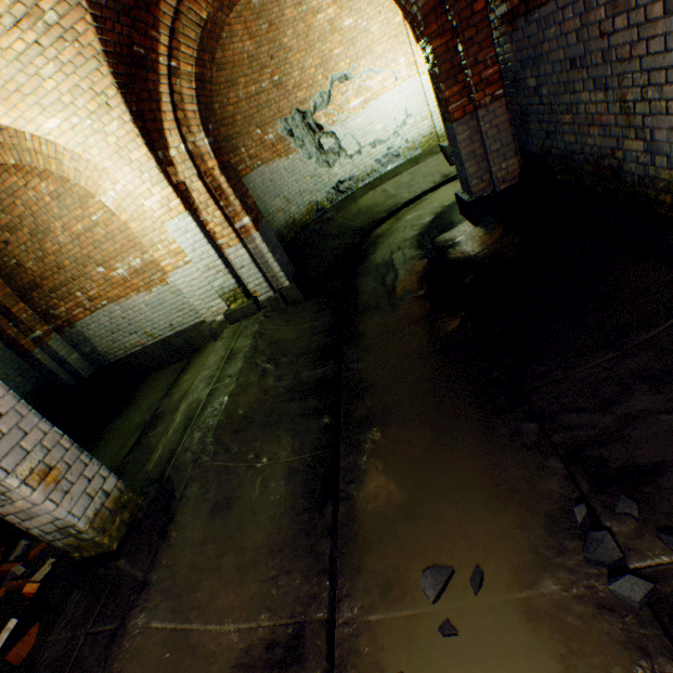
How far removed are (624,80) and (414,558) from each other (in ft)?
12.1

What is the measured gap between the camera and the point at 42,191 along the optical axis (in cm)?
558

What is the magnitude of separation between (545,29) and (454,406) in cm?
352

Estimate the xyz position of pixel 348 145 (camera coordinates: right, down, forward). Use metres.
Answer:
(0.32, -4.96, 8.94)

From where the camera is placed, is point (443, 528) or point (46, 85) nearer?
point (443, 528)

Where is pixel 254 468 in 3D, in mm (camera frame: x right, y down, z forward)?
(-777, 1247, 3298)

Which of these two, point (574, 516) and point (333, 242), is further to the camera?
point (333, 242)

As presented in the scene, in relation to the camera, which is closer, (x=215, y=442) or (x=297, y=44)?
(x=215, y=442)

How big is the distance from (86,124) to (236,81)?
3.63 meters

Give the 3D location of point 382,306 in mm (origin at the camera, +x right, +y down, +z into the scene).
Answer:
(678, -457, 5128)

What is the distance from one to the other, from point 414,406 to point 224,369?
2.72 m

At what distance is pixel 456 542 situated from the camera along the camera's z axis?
224 cm

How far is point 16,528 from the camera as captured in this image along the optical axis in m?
4.86

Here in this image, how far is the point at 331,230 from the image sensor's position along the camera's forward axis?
8.69 m

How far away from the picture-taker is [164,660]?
2.17m

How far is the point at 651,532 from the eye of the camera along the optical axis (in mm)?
1742

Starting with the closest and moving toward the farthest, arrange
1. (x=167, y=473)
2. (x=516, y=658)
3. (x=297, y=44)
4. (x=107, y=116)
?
1. (x=516, y=658)
2. (x=167, y=473)
3. (x=107, y=116)
4. (x=297, y=44)

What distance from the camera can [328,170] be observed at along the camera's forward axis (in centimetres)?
893

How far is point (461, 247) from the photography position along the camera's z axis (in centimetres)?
510

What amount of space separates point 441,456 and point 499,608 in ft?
3.31

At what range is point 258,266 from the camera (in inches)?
227

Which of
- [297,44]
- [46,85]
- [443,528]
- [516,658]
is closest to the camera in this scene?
[516,658]

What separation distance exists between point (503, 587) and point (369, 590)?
2.68 feet
